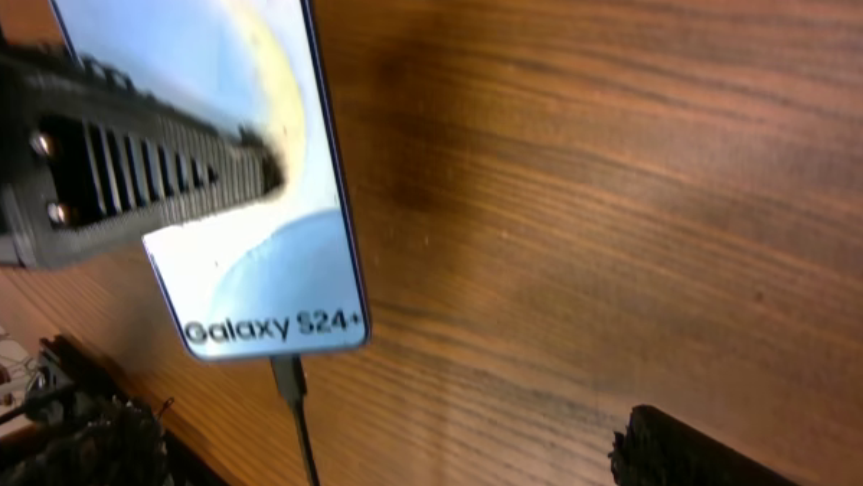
> What lateral offset do the fingertips have to make up to be aligned with the phone?
(A) right by 0.049 m (B) left by 0.049 m
B
> Is the phone beyond where the jaws end up after a 0.03 m advance along their pointing direction?
(A) No (B) Yes
B
